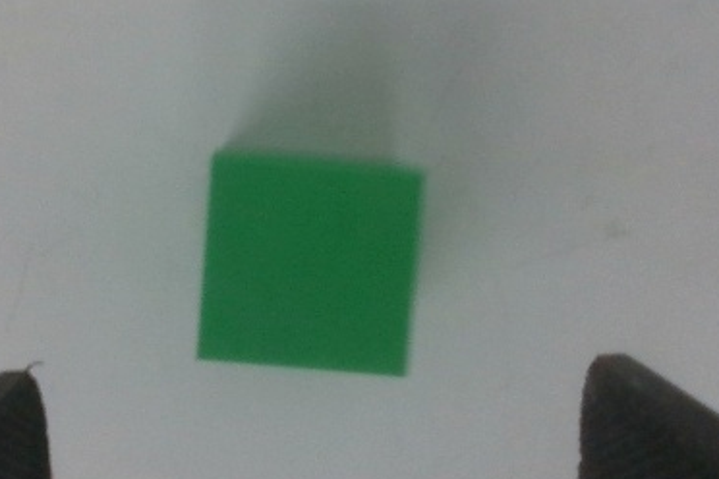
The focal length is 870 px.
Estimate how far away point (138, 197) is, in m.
0.245
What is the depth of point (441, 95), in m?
0.243
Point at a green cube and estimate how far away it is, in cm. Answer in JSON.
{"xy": [312, 215], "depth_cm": 19.9}
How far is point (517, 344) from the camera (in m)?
0.249
